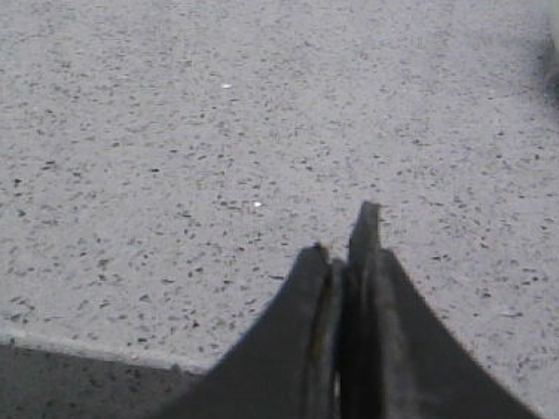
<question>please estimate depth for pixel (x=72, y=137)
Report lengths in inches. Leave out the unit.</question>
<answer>10.7</answer>
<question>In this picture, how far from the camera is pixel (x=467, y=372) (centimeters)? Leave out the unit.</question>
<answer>8.1</answer>
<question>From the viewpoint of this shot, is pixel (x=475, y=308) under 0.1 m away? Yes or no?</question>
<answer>No.</answer>
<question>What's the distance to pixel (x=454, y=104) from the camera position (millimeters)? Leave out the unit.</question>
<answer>322</answer>
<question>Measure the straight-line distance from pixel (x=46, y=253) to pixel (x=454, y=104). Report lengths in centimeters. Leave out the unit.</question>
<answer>18.6</answer>
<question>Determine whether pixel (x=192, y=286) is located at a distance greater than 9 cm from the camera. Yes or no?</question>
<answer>Yes.</answer>
